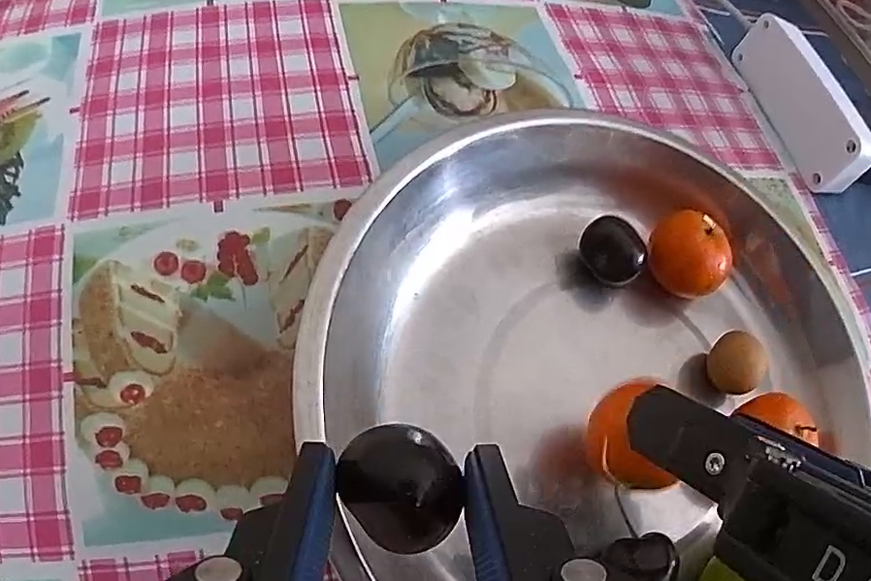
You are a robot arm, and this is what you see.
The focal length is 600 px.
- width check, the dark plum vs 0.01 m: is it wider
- yes
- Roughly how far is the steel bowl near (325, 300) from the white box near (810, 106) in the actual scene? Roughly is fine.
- roughly 0.30 m
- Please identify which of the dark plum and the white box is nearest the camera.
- the dark plum
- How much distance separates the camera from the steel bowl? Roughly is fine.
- roughly 0.17 m
